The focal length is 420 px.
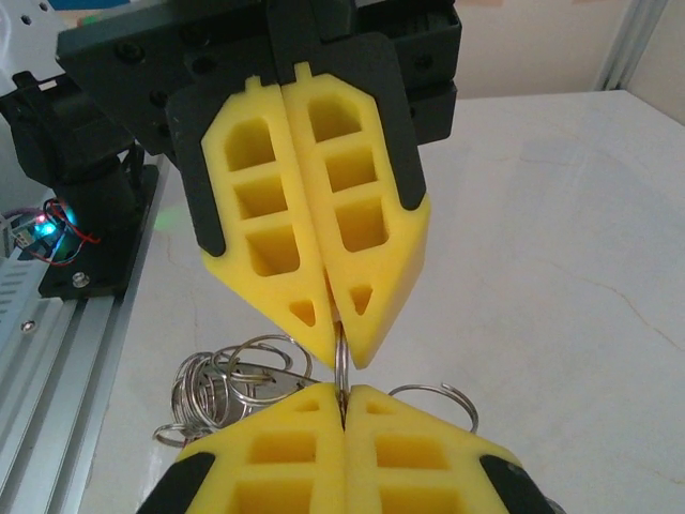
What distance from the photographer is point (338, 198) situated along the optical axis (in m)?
0.09

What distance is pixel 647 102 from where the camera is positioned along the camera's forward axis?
68.2 centimetres

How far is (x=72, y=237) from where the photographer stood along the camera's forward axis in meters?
0.39

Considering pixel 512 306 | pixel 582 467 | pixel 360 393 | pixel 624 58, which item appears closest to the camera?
pixel 360 393

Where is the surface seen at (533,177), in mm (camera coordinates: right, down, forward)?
(225, -93, 488)

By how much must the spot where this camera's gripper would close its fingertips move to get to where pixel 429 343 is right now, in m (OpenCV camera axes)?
(0.067, 0.032, 0.227)

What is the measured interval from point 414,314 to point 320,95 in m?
0.27

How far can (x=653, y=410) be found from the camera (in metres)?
0.28

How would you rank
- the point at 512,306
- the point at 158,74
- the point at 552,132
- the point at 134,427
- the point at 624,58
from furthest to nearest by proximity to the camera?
the point at 624,58 > the point at 552,132 > the point at 512,306 > the point at 134,427 > the point at 158,74

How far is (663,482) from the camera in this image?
248 millimetres

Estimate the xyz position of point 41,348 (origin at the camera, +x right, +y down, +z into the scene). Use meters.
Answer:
(-0.230, 0.070, 0.320)

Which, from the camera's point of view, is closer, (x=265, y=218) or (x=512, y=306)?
(x=265, y=218)

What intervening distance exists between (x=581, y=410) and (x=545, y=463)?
0.05m

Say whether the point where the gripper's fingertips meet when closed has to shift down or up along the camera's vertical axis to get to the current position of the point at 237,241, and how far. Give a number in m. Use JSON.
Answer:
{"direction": "up", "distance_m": 0.037}

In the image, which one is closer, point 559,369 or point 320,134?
point 320,134

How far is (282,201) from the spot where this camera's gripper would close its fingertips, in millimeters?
49

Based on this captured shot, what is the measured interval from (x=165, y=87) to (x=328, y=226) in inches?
2.45

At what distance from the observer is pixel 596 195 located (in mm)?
462

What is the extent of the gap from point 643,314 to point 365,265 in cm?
35.2

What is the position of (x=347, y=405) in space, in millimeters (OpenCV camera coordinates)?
(1, 28, 80)

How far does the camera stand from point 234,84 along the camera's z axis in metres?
0.10

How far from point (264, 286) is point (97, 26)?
75mm

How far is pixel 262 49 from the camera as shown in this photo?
0.10 m

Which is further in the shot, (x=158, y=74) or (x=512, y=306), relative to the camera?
(x=512, y=306)

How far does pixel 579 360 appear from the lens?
309 millimetres

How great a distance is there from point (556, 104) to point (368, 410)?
27.32 inches

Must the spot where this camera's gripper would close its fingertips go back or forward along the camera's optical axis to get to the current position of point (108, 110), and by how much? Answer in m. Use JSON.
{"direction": "forward", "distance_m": 0.021}
